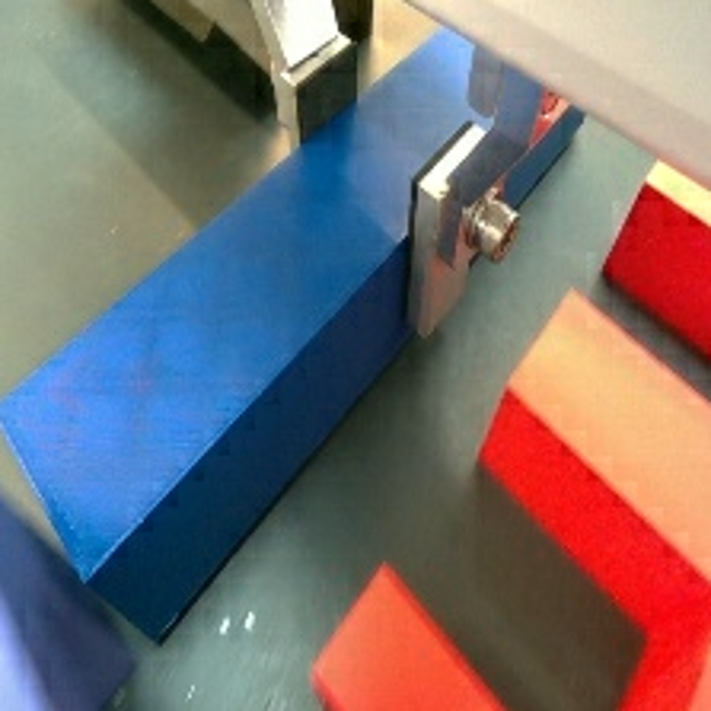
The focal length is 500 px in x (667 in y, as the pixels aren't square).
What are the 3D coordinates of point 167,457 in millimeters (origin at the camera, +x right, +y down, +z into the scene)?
(-40, 16, 106)

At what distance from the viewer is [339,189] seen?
143 millimetres

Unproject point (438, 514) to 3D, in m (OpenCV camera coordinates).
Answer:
(0.022, 0.032, 0.133)

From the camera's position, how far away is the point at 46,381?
0.114 m

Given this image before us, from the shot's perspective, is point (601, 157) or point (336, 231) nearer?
point (336, 231)

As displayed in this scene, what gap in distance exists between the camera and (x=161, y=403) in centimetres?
11.2

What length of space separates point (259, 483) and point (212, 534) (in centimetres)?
1.5

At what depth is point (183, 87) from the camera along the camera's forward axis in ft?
0.679

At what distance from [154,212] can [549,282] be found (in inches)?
5.48

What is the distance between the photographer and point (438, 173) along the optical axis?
4.83 inches

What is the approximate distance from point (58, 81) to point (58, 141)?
1.21 inches

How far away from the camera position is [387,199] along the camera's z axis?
0.141 m

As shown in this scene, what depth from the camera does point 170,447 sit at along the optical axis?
10.7cm

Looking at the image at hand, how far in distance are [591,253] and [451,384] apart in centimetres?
6.7

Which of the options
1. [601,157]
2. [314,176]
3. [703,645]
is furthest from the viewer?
[601,157]

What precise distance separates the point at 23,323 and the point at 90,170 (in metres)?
0.054

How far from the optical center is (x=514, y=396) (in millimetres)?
115

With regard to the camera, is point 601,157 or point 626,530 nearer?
point 626,530

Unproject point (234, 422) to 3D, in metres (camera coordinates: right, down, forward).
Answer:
(-0.027, 0.011, 0.110)

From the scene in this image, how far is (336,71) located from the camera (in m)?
0.149

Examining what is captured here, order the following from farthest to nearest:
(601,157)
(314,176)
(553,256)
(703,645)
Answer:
(601,157) → (553,256) → (314,176) → (703,645)

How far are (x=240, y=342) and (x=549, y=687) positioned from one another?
0.311 ft

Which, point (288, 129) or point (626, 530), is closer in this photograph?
point (626, 530)
